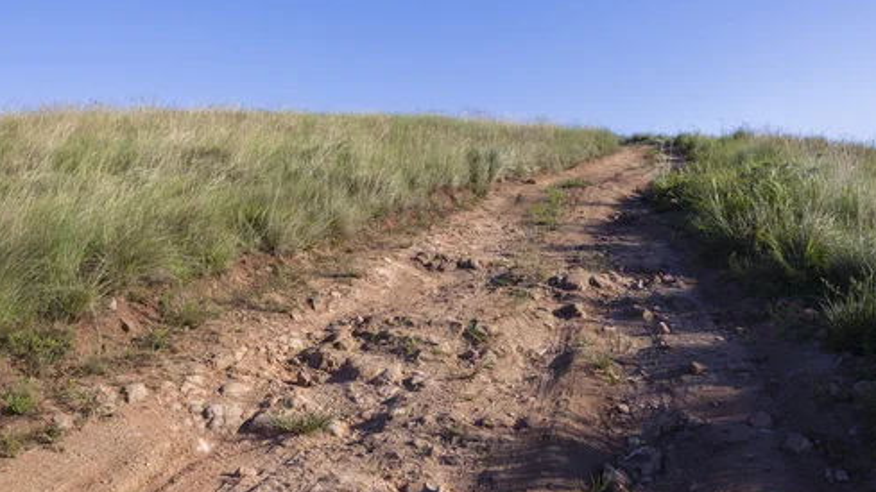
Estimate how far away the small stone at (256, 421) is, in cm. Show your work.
Edge pixels: (239, 428), (274, 432)
Physical size ≈ 17.0 cm
Size in pixels = sqrt((274 - 239)^2 + (432 - 428)^2) = 35 px
Focal length ≈ 690 px
Distance = focal length * physical size / size in pixels = 690 * 17.0 / 35 = 335.1 cm
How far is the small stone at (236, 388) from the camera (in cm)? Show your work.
Edge pixels: (220, 388), (252, 390)
Physical size ≈ 16.9 cm
Size in pixels = sqrt((252 - 220)^2 + (390 - 388)^2) = 32 px
Distance = focal length * physical size / size in pixels = 690 * 16.9 / 32 = 364.4 cm
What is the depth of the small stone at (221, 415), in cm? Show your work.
Edge pixels: (203, 412), (243, 412)
Physical size ≈ 19.4 cm
Size in pixels = 243 - 203 = 40 px
Distance = focal length * physical size / size in pixels = 690 * 19.4 / 40 = 334.6 cm
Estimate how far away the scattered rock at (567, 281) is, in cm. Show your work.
Edge pixels: (548, 280), (592, 280)
Physical size ≈ 34.9 cm
Size in pixels = 592 - 548 = 44 px
Distance = focal length * physical size / size in pixels = 690 * 34.9 / 44 = 547.3 cm
